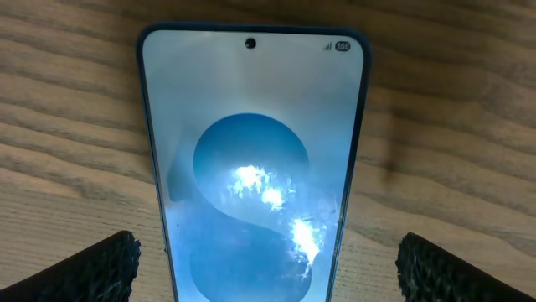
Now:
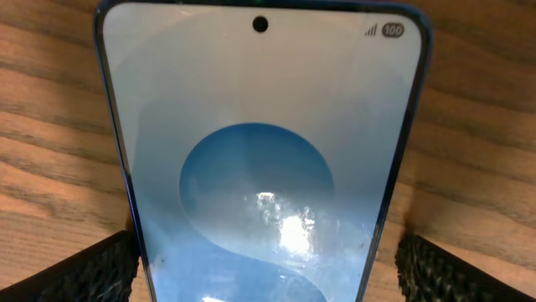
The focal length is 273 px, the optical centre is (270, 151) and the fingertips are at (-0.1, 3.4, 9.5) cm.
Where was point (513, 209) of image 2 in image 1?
[443, 176]
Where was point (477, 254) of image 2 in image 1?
[423, 217]
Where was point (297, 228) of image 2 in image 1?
[278, 196]
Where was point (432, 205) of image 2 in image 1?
[380, 176]
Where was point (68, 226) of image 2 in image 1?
[94, 204]
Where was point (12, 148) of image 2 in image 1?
[54, 143]
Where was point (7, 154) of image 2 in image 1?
[50, 147]
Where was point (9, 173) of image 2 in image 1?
[52, 162]
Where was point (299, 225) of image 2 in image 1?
[282, 193]
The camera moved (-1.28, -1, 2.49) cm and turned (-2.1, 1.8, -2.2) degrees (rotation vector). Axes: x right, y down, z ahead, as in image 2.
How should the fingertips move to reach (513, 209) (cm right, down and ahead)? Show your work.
Same point in image 1: (443, 176)
Lens distortion: small
Corrected for the turn = (443, 176) rotated by (2.1, -1.8, 2.2) degrees = (430, 172)
Shift in x = 430 − 513 = -83 px
Pixels from centre = 430 − 270 = 160 px
Depth = (focal length × move right − pixels from centre × move ahead) ÷ shift = (273 × (-1.28) − 160 × 2.49) ÷ (-83) = (-349.44 − 398.4) ÷ (-83) = -747.84 ÷ (-83) = 9.0 cm
Right of the camera = (x − centre x) × depth ÷ focal length = (513 − 270) × 9.0 ÷ 273 = 8.0 cm
Down from the camera = (y − centre y) × depth ÷ focal length = (209 − 151) × 9.0 ÷ 273 = 1.9 cm
From the fingertips = (right, down, depth) − fingertips = (8.0, 1.9, 9.0) − (-0.1, 3.4, 9.5) = (8.1, -1.5, -0.5) cm
If I closed now, would that point be between the fingertips? no
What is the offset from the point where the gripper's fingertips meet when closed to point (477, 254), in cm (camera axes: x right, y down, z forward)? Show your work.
Same point in image 1: (423, 217)
Lens distortion: small
Corrected for the turn = (423, 217) rotated by (2.1, -1.8, 2.2) degrees = (408, 211)
Shift in x = 408 − 477 = -69 px
Pixels from centre = 408 − 270 = 138 px
Depth = (focal length × move right − pixels from centre × move ahead) ÷ shift = (273 × (-1.28) − 138 × 2.49) ÷ (-69) = (-349.44 − 343.62) ÷ (-69) = -693.06 ÷ (-69) = 10.0 cm
Right of the camera = (x − centre x) × depth ÷ focal length = (477 − 270) × 10.0 ÷ 273 = 7.6 cm
Down from the camera = (y − centre y) × depth ÷ focal length = (254 − 151) × 10.0 ÷ 273 = 3.8 cm
From the fingertips = (right, down, depth) − fingertips = (7.6, 3.8, 10.0) − (-0.1, 3.4, 9.5) = (7.7, 0.4, 0.5) cm
If I closed now, would that point be between the fingertips? no
